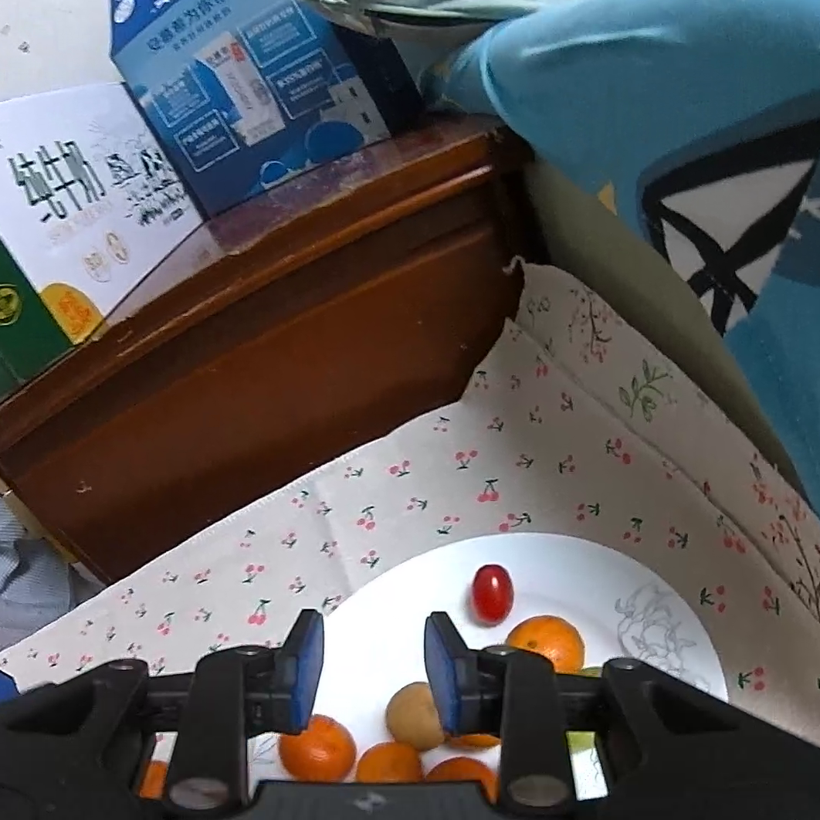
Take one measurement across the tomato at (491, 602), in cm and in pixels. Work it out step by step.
Actual span ≈ 2.9 cm
Edge pixels: (491, 564), (491, 626)
Apparent span = 626 - 564 = 62 px
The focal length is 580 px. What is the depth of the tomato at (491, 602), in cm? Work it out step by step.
Depth = focal length · actual span / apparent span = 580 · 2.9 / 62 = 27.1 cm
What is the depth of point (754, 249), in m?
0.124
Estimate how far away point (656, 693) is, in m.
0.077
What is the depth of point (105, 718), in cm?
7.0
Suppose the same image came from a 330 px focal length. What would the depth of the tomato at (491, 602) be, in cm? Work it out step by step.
Depth = focal length · actual span / apparent span = 330 · 2.9 / 62 = 15.4 cm
